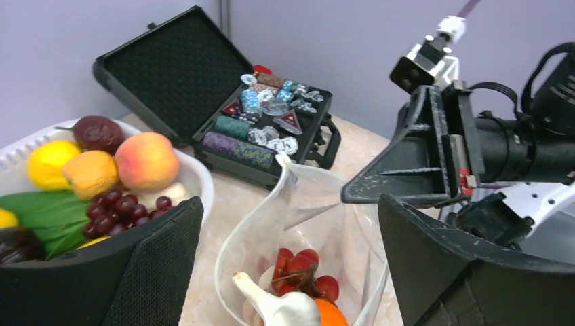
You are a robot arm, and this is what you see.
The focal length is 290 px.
(1) distance gripper fingertips→the white plastic tub at [194, 176]? I need it in cm. Leave out the unit.
Solution: 29.4
(2) Is the target, the lemon at [51, 156], left or right of where the fingers are?
Solution: left
(3) How far away from the viewer does the lemon at [51, 156] sit? I need it in cm. Leave out the unit.
Solution: 38.1
